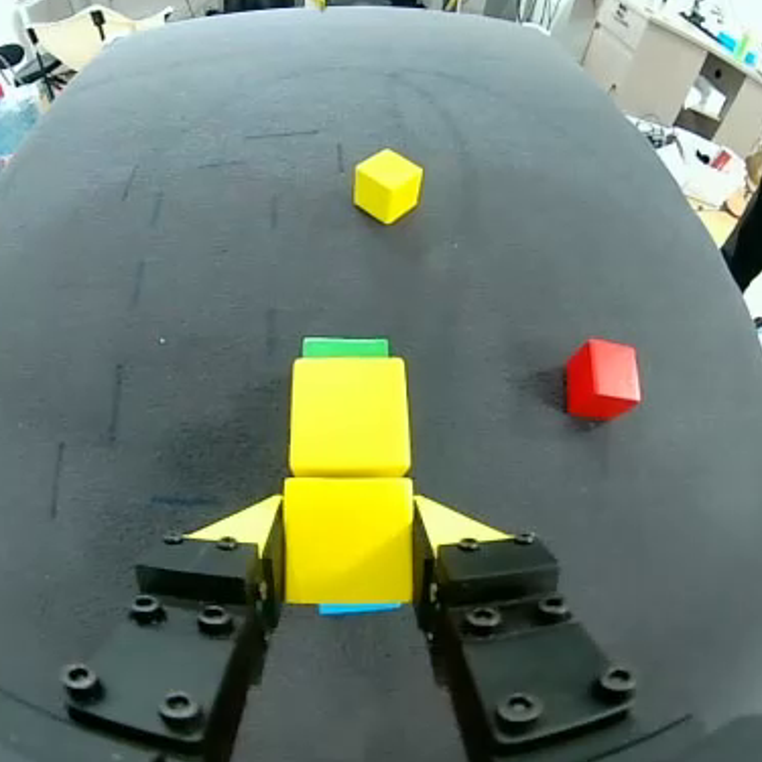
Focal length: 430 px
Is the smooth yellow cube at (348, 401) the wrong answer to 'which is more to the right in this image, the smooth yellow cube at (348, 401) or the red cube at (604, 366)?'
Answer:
Yes.
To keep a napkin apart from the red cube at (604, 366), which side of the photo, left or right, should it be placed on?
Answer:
Left.
